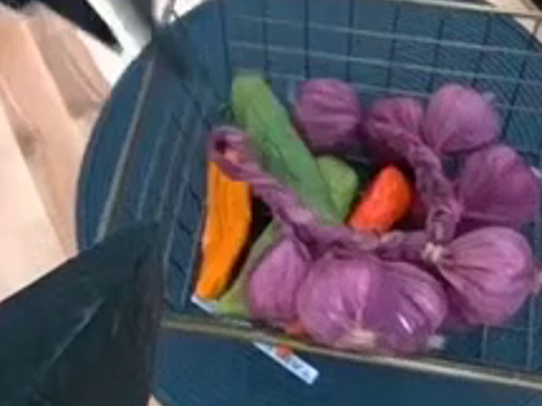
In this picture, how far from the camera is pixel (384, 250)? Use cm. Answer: 42.8 centimeters
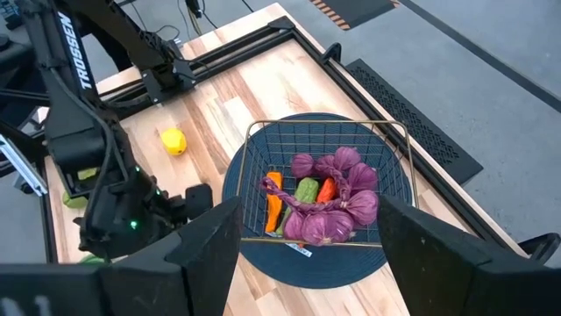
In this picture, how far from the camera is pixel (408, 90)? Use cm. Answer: 181.3 centimeters
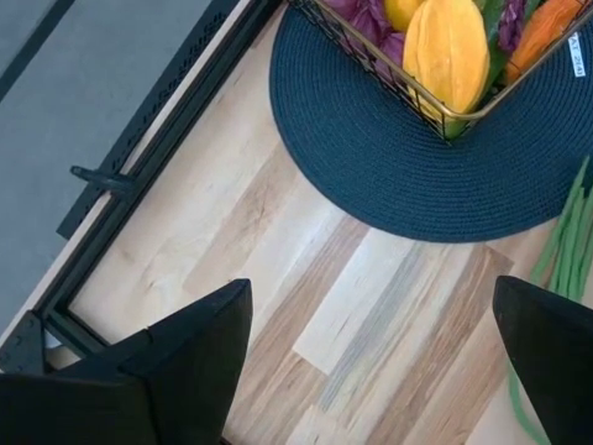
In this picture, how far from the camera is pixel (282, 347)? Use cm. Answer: 38.9 centimeters
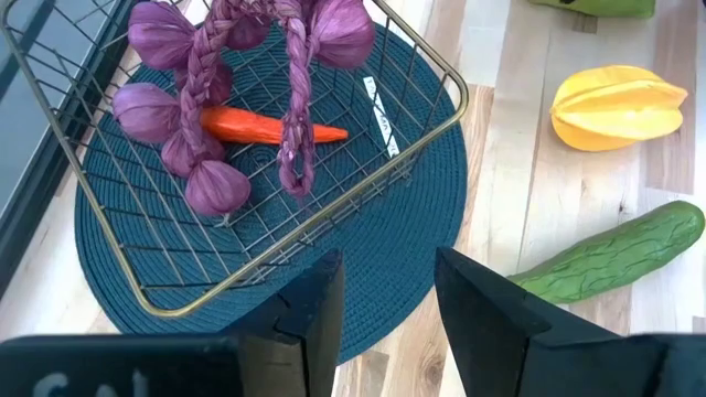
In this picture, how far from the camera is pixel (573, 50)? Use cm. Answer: 35.2 centimeters
